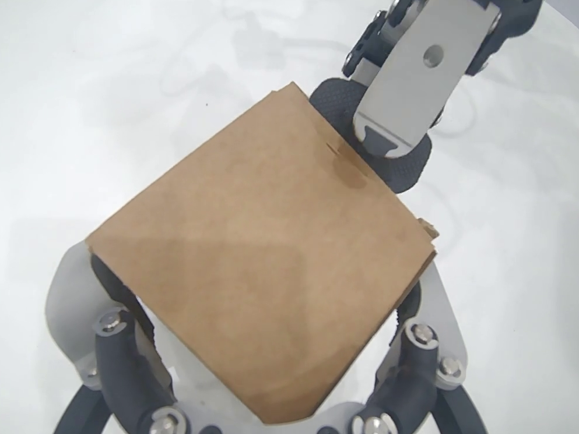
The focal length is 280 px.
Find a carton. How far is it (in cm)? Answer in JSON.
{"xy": [260, 258], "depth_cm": 8.5}
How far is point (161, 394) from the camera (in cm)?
6.8
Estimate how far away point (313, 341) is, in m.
0.09
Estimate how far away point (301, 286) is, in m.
0.09
